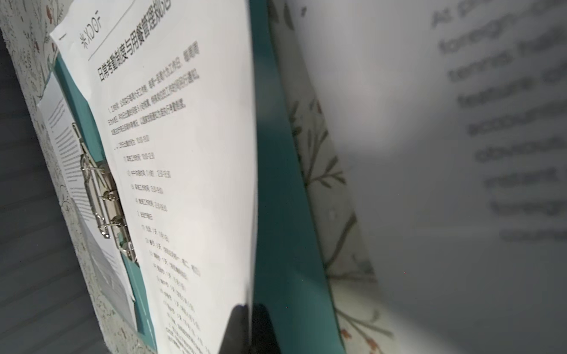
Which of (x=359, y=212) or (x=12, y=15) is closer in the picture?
(x=359, y=212)

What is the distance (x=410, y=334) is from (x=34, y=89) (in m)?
0.567

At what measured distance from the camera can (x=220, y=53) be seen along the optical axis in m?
0.090

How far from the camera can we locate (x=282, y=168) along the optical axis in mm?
100

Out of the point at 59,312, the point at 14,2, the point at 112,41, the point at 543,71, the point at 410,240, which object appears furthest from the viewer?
the point at 59,312

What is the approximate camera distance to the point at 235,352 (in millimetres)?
73

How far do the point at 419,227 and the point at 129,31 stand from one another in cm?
14.4

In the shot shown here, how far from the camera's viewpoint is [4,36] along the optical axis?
0.469 m

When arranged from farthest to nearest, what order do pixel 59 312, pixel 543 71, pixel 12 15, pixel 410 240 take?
pixel 59 312, pixel 12 15, pixel 410 240, pixel 543 71

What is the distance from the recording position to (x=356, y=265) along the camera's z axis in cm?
9.5

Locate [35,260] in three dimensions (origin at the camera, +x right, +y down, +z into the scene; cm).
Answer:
(-52.7, 16.7, 56.8)

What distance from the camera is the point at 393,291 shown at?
0.292 feet

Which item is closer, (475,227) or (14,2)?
(475,227)

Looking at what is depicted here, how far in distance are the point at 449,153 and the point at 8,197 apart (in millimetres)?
756

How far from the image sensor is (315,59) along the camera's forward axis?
8.0 centimetres

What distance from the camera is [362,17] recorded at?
0.226 feet

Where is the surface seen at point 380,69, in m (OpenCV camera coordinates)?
(0.023, -0.024, 0.071)

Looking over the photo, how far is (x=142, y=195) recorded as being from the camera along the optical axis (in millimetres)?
179

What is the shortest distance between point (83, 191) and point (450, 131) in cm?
41.1

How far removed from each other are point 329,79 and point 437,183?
0.036 meters

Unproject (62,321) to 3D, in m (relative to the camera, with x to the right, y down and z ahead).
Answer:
(-0.491, 0.300, 0.608)

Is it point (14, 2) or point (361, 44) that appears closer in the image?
point (361, 44)
